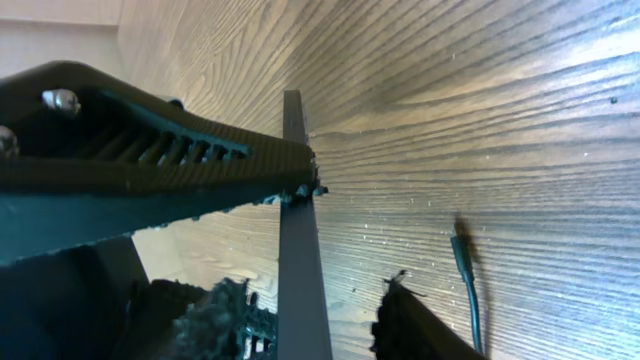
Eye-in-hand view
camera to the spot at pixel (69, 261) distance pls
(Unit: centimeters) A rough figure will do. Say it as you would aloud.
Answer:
eleven centimetres
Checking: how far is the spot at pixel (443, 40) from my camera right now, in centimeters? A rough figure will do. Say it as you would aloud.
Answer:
eighteen centimetres
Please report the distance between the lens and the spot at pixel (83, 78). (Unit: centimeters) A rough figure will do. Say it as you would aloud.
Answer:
nine centimetres
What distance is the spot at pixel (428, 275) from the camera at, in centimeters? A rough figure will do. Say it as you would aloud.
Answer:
twenty-three centimetres
